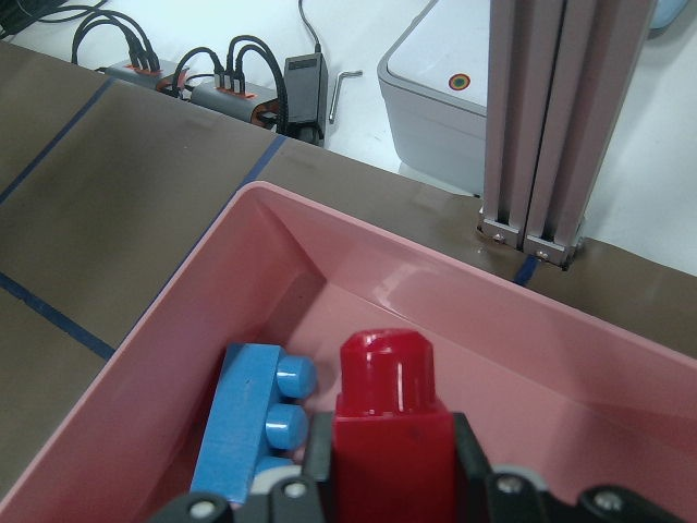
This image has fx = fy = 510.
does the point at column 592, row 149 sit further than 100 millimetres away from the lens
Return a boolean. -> true
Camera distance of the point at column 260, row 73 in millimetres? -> 589 millimetres
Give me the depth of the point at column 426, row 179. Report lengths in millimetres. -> 495 millimetres
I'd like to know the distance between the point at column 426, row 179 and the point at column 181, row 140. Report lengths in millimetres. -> 244 millimetres
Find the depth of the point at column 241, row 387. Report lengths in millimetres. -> 326 millimetres
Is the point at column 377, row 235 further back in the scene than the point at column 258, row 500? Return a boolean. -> true
